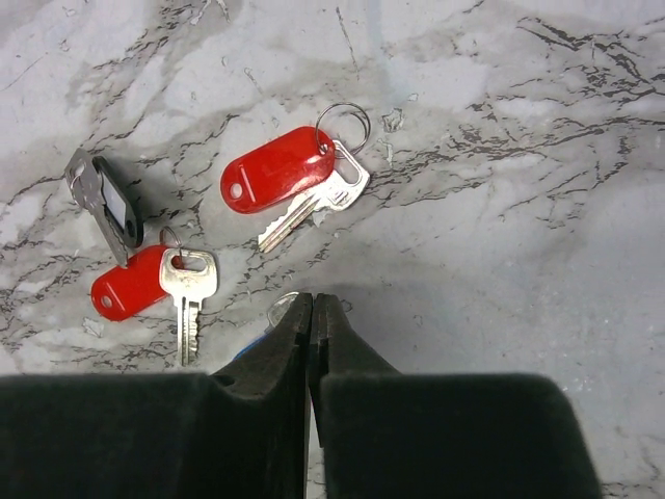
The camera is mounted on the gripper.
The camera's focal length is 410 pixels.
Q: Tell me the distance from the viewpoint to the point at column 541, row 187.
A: roughly 13.9 cm
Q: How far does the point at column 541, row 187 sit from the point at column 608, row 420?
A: roughly 8.7 cm
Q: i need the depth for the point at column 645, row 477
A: roughly 14.5 cm
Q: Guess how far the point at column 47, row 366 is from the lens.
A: roughly 19.9 cm
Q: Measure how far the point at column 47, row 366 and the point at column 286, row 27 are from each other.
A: roughly 19.3 cm
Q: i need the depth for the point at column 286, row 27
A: roughly 15.0 cm
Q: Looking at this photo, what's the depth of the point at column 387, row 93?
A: roughly 14.5 cm
